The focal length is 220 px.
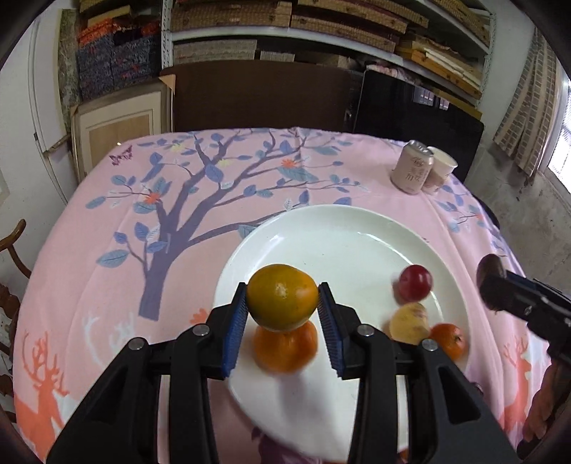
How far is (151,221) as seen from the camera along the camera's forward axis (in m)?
0.249

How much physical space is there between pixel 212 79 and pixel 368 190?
0.879 metres

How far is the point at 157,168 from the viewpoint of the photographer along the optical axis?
325 millimetres

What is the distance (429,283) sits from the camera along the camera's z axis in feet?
0.602

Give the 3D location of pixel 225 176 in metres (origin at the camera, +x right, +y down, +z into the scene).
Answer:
(-0.088, -0.090, 0.325)

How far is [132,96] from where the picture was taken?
0.693 meters

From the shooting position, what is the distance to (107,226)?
0.756ft

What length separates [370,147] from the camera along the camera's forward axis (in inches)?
18.66

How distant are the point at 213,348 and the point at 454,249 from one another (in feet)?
1.218

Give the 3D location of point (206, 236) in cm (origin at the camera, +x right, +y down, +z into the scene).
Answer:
(-8.7, 0.2, 24.1)

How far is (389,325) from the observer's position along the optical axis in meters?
0.184

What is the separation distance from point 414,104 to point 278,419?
125.1cm

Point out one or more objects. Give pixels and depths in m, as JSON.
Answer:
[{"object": "orange mandarin", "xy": [286, 348], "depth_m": 0.131}, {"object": "red plum", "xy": [415, 282], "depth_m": 0.184}, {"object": "pale yellow fruit", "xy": [409, 323], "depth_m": 0.151}]

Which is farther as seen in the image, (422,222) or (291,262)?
(422,222)

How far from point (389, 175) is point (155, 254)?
1.414 feet

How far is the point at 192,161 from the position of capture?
1.135ft

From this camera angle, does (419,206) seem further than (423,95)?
No
